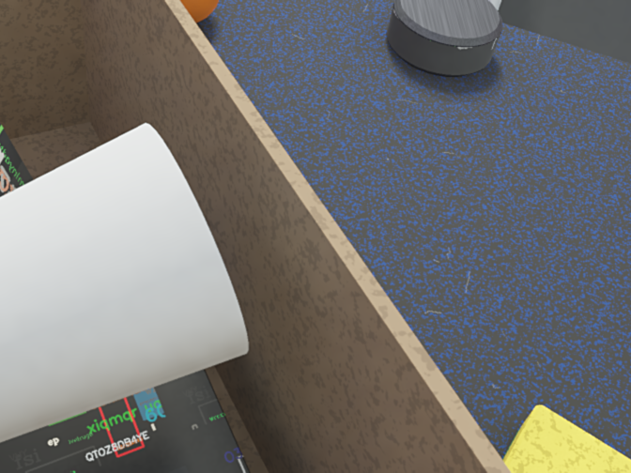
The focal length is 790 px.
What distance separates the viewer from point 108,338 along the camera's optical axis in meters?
0.203

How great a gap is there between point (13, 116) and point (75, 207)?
0.989 ft

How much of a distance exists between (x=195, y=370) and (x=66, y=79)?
301 mm

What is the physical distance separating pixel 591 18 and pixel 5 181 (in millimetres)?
2408

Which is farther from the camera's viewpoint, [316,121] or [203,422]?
[316,121]

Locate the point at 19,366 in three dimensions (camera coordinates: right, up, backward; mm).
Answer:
(-75, -33, -198)

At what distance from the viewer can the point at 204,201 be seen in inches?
13.41

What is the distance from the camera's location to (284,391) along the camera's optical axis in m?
0.316

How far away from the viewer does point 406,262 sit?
1.543 ft

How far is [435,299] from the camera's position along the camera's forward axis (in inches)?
17.90

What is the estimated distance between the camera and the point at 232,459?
0.296 m

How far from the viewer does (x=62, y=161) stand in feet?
1.568

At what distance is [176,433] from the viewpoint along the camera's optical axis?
0.296 metres

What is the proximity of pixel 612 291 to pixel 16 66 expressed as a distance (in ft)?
1.239

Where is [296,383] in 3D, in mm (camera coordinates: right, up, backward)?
(-7, -56, -301)

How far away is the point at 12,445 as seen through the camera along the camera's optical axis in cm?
28.0

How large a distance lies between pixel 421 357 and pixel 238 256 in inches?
4.80

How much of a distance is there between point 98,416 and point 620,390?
28.4cm

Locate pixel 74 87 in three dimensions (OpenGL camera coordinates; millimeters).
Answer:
(-148, 92, -480)
